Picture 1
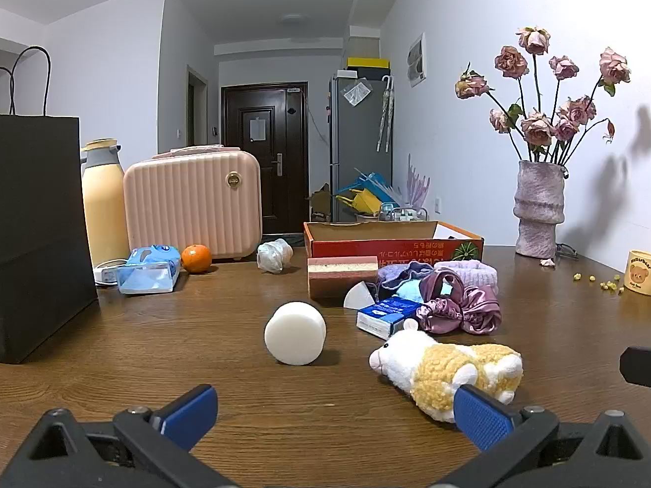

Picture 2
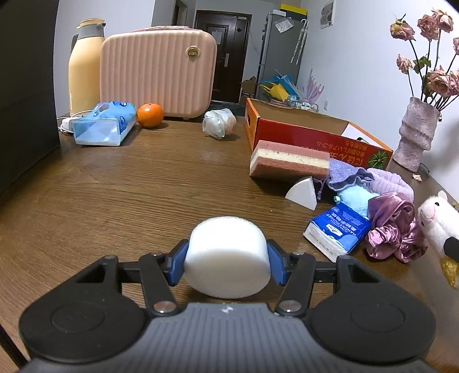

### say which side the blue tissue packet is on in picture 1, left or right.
Left

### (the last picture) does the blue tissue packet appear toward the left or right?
Right

